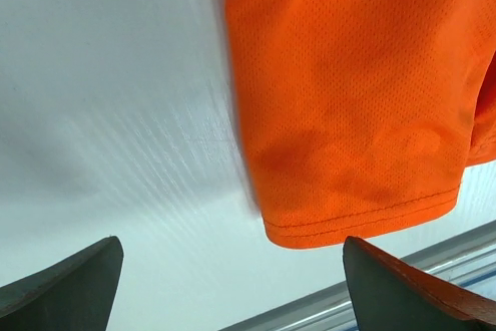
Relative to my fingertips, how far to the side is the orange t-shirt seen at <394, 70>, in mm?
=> Approximately 62 mm right.
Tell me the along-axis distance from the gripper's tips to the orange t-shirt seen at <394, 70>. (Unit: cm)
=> 4.0 cm more.
